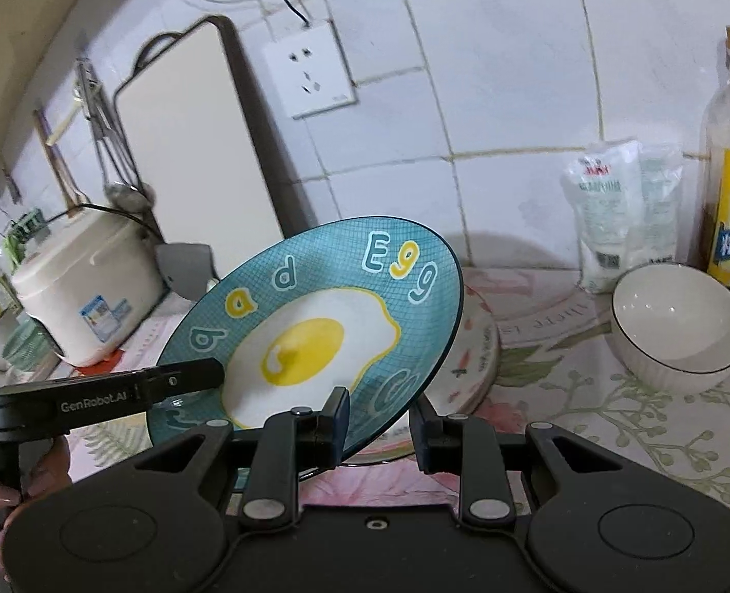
The spot at (486, 7) is how far from the camera? 24.6 cm.
Could you estimate how far the spot at (151, 190) is from the camera? 52.2 cm.
Okay, the spot at (626, 110) versus the spot at (213, 111): which one's closer to the camera? The spot at (626, 110).
How far away from the viewer does the spot at (254, 46) sit? 35.0 cm.
The spot at (405, 79) is how far from the camera? 32.4 cm.
Quick sanity check: the spot at (192, 137) more than 80 cm out from the camera? (yes/no) No.
Q: distance between the spot at (151, 190) and the spot at (626, 110)? 62.7 cm.
